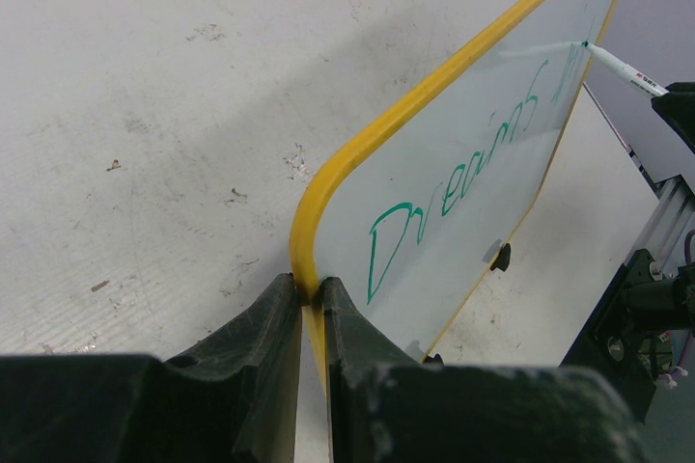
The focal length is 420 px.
Query: Measuring the gap starting at the white marker seen at x=629, y=74 and ending at the gripper, which direction would the ruler point, from the camera's view, left or right?
A) left B) right
Result: A
Query: Would you agree or disagree with calling it a mistake to say the white marker seen at x=629, y=74 is left of the gripper from the camera's view?
A) disagree B) agree
Result: B
